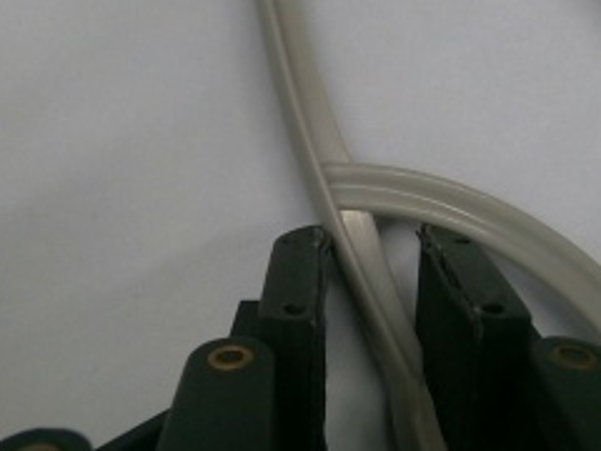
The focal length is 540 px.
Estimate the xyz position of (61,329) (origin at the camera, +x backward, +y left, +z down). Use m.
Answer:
(-0.109, 0.048, 0.021)

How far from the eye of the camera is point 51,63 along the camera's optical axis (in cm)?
12.4

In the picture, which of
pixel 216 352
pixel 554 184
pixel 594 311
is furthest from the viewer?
pixel 554 184

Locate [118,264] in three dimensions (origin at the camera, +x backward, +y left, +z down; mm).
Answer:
(-112, 37, 8)

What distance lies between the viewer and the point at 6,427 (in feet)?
0.34

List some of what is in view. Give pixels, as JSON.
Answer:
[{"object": "hanger", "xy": [299, 91]}]

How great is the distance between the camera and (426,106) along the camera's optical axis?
0.12 m

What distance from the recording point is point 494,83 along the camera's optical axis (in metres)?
0.12

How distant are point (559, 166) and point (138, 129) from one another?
0.298ft

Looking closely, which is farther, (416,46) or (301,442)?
(416,46)

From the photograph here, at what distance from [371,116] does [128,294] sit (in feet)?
0.21

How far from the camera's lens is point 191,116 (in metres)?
0.12

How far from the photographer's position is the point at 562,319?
0.314ft

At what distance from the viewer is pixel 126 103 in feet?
0.40

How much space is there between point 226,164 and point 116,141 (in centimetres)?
2.5

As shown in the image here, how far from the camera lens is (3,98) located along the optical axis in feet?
0.40

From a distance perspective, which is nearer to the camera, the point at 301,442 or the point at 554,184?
the point at 301,442
